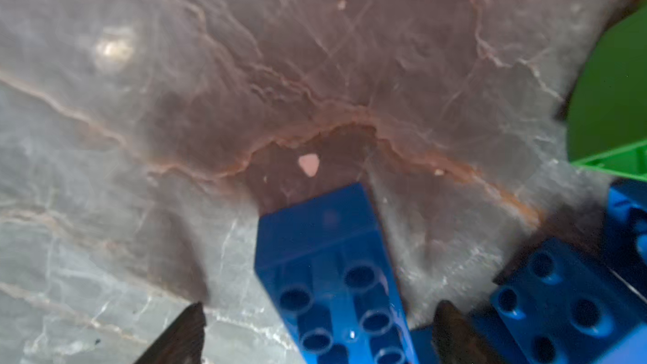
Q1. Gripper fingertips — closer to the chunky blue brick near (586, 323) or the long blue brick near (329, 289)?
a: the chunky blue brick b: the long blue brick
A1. b

